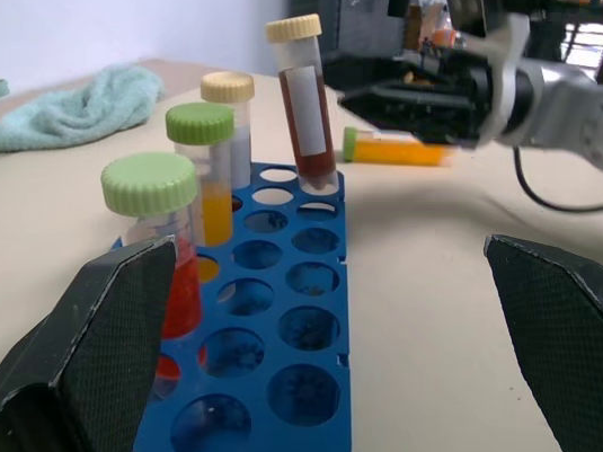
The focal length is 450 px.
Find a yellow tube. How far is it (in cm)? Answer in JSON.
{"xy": [364, 148], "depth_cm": 45.3}
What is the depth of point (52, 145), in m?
0.474
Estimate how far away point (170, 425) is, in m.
0.155
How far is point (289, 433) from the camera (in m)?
0.153
